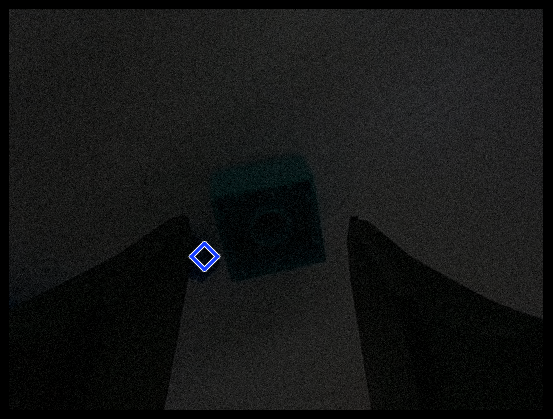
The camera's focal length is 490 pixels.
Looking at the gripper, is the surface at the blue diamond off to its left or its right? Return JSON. {"value": "left"}
